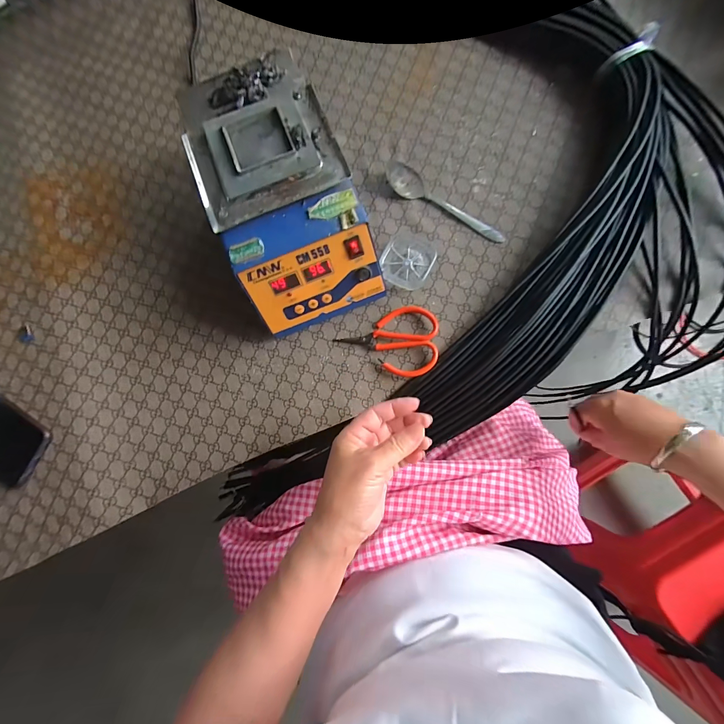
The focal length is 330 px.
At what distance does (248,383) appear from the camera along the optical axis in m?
0.376

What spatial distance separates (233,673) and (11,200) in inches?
22.68

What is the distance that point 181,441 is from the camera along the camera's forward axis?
369 mm

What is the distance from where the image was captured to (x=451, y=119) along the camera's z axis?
39.9 cm

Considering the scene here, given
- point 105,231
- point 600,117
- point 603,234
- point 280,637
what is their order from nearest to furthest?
point 280,637, point 603,234, point 600,117, point 105,231

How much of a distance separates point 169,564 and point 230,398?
80.1 cm

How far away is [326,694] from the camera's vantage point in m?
0.263

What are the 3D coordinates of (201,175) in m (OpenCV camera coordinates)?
(-0.150, -0.175, 0.308)

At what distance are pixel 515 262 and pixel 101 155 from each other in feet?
1.760

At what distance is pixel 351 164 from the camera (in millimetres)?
402

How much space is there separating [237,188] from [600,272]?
367mm

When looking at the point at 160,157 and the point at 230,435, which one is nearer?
the point at 230,435

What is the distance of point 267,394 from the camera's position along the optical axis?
373 millimetres

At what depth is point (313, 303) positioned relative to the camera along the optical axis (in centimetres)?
34.3

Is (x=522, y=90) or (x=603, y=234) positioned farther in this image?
(x=522, y=90)

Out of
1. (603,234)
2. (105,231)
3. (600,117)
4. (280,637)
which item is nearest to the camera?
(280,637)

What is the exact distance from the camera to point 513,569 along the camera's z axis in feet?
0.986

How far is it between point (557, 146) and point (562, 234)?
0.396ft

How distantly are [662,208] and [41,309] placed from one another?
0.690 metres

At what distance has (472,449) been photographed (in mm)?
386

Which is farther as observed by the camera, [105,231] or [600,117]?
[105,231]

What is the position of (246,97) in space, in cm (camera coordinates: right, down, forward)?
(-11.0, -25.2, 31.3)

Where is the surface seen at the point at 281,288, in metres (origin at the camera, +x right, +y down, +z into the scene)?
(-0.080, -0.073, 0.326)
